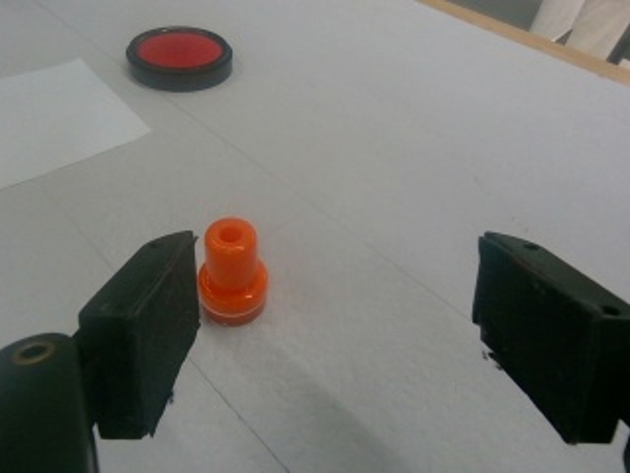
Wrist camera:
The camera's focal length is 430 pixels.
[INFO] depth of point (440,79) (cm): 31.9
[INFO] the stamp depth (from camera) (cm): 14.3
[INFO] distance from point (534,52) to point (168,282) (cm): 40.4
